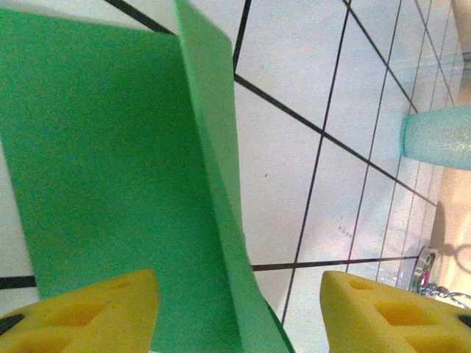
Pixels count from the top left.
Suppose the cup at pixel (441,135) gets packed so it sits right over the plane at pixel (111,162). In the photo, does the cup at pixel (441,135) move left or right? Left.
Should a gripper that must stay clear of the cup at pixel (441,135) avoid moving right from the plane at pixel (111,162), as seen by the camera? Yes.
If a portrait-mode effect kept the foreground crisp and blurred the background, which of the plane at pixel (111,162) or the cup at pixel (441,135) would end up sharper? The plane.
